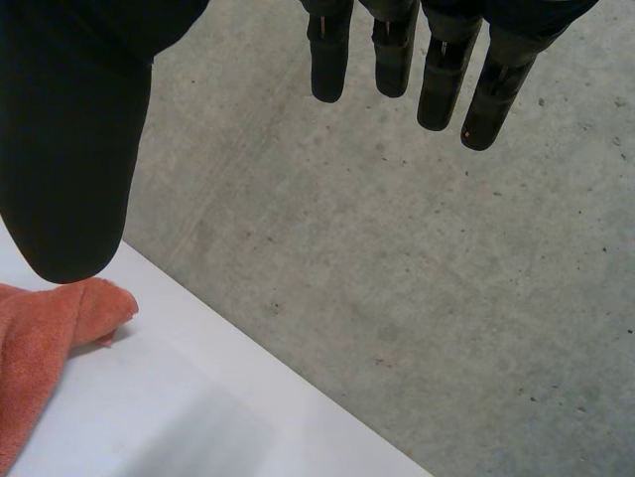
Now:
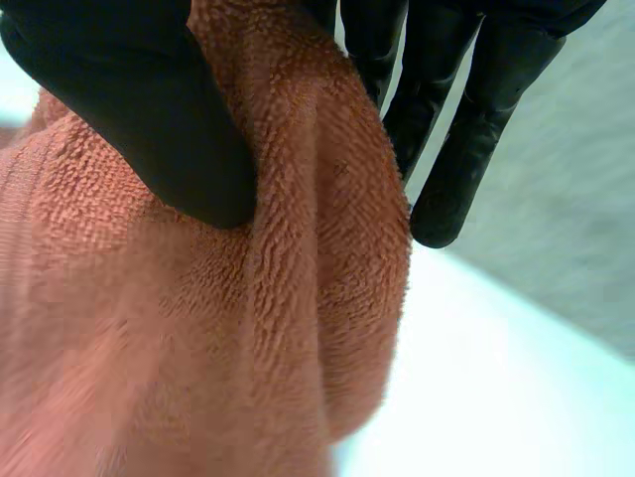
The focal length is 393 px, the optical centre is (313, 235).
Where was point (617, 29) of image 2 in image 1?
[403, 171]
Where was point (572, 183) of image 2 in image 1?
[368, 293]
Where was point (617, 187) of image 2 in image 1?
[401, 301]
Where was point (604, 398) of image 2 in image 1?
out of view
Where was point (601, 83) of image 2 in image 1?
[391, 212]
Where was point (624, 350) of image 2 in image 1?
[402, 446]
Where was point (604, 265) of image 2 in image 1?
[389, 369]
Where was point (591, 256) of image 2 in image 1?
[380, 360]
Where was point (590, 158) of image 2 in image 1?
[382, 273]
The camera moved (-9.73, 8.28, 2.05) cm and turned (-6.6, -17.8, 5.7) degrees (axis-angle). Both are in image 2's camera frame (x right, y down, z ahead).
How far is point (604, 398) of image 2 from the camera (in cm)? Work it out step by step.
Match in image 1: out of view, so can't triangulate
Estimated depth ≈ 46.2 cm
